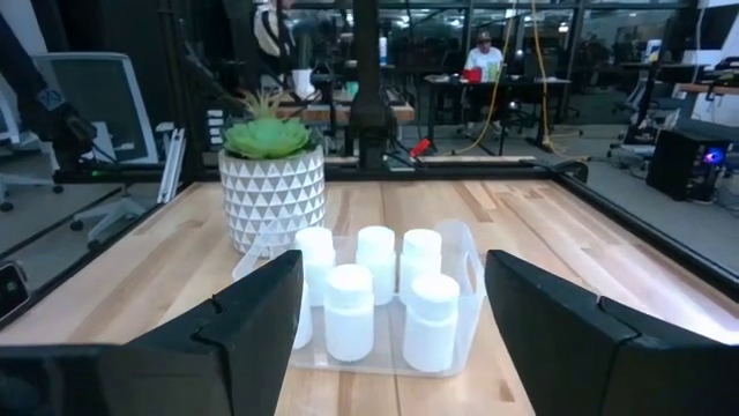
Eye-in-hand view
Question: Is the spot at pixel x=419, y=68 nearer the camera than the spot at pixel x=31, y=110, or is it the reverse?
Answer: the spot at pixel x=31, y=110

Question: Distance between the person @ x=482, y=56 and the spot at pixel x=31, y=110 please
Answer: 3.45m

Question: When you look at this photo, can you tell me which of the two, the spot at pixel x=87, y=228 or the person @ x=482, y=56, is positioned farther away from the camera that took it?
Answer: the person @ x=482, y=56

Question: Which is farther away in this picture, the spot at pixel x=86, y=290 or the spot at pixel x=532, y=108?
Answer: the spot at pixel x=532, y=108

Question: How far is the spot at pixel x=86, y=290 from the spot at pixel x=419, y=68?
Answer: 3.81m

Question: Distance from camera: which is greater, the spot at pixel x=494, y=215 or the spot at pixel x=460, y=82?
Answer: the spot at pixel x=460, y=82

